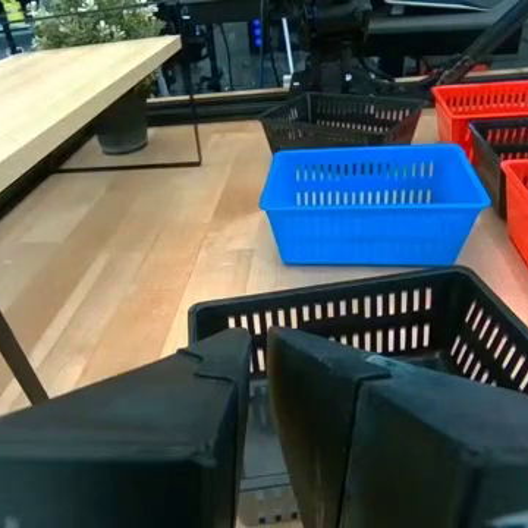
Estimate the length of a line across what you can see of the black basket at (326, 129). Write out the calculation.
Real size ~ 17.3 cm
Edge pixels: (263, 124), (420, 113)
Size in pixels = sqrt((420 - 263)**2 + (124 - 113)**2) = 157 px
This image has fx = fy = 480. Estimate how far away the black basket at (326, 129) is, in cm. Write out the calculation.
Depth = focal length * real size / size in pixels = 480 * 17.3 / 157 = 52.9 cm
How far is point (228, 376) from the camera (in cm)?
6.3
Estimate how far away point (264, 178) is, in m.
0.538
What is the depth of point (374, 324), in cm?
27.8
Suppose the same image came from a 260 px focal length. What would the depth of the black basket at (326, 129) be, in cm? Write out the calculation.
Depth = focal length * real size / size in pixels = 260 * 17.3 / 157 = 28.6 cm
